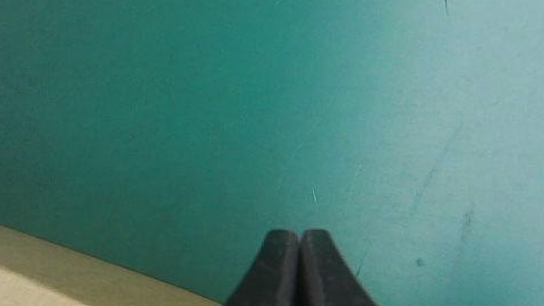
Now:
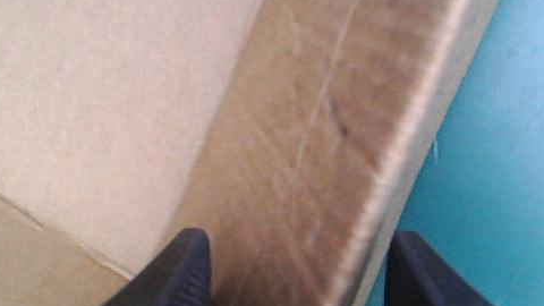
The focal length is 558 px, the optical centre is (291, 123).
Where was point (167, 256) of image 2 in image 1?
on the gripper
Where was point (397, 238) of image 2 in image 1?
on the gripper
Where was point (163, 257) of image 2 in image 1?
on the gripper
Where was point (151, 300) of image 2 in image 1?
on the gripper
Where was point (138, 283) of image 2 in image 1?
on the gripper
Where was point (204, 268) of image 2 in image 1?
on the gripper
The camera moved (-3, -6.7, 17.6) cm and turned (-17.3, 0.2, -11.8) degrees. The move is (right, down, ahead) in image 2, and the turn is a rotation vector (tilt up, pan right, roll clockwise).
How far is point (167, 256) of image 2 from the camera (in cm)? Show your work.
Same point in image 1: it moves with the camera, so can't triangulate
Estimated depth: about 10.3 cm
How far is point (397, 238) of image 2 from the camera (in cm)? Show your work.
Same point in image 1: it moves with the camera, so can't triangulate
Estimated depth: about 11.3 cm
